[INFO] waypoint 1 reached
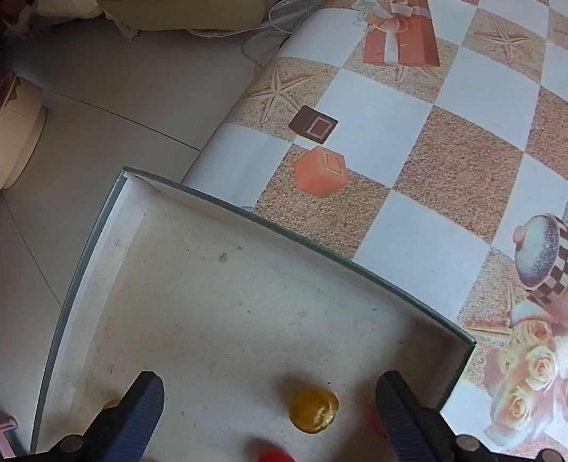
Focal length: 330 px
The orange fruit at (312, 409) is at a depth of 13.3 centimetres.
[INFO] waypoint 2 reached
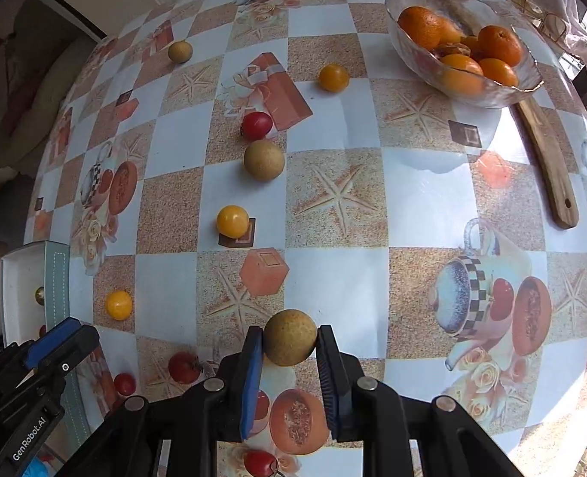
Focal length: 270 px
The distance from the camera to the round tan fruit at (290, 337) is 10.3 centimetres.
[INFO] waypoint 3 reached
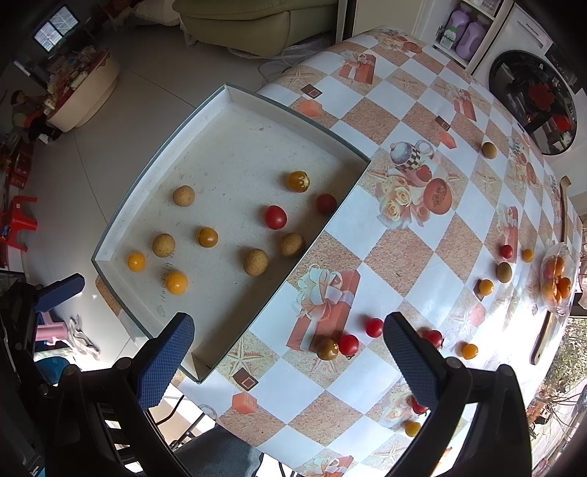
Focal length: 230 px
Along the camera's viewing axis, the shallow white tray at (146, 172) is 22.4 centimetres out.
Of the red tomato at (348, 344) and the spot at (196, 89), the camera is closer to the red tomato at (348, 344).
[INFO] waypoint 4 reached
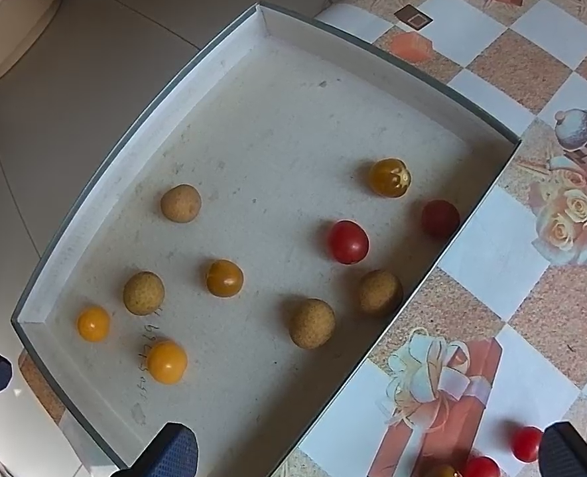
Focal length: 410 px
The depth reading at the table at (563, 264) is 20.6 centimetres.
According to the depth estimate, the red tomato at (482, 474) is 17.1 centimetres from the camera.
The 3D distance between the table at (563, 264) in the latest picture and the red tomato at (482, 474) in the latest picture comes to 13.4 centimetres.
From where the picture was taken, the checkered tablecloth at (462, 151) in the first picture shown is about 16.7 centimetres away.
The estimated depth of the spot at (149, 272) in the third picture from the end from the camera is 18.5 centimetres.
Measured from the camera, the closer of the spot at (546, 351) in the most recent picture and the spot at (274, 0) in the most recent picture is the spot at (546, 351) in the most recent picture.
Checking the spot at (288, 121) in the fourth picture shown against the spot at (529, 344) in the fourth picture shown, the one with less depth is the spot at (529, 344) in the fourth picture shown.
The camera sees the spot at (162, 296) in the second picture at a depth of 17.9 centimetres.
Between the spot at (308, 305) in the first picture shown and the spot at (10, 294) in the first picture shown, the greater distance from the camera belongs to the spot at (10, 294) in the first picture shown.
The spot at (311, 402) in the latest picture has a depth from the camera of 21.6 centimetres.
